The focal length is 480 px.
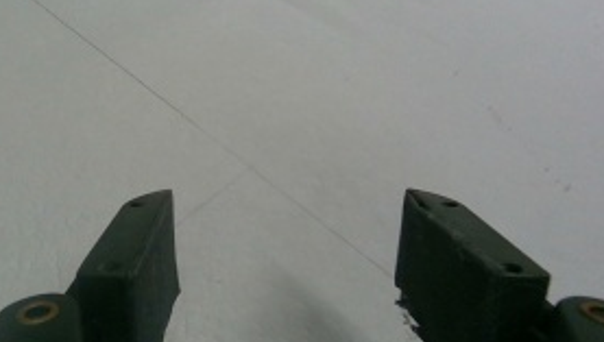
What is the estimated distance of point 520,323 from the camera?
2.86 inches

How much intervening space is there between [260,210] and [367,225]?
3.4 cm

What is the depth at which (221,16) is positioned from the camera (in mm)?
216

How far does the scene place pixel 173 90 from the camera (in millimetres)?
183

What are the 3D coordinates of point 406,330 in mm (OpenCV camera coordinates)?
(29, 44, 133)

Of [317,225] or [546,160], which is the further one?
[546,160]

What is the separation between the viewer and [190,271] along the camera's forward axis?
136mm

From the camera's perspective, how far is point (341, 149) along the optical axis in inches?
6.81

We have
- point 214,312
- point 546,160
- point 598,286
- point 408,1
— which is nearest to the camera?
point 214,312

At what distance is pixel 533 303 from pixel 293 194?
0.094 metres

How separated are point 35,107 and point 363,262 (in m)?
0.132

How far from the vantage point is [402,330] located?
13.3 cm

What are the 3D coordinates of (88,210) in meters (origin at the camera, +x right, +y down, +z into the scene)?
(-0.069, 0.013, 0.145)

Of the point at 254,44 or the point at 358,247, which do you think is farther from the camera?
the point at 254,44

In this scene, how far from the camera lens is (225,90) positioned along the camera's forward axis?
18.6cm

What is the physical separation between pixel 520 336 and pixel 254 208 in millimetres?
94

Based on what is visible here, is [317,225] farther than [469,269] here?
Yes

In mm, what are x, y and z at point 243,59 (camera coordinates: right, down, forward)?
(-25, -46, 199)

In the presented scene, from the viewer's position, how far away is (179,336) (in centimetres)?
12.4

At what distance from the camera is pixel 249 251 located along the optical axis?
14.3 cm

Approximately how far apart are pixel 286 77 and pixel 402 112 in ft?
0.155

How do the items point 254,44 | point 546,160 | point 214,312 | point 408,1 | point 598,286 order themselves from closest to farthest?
point 214,312
point 598,286
point 546,160
point 254,44
point 408,1

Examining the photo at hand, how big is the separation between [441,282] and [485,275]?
1.4 cm
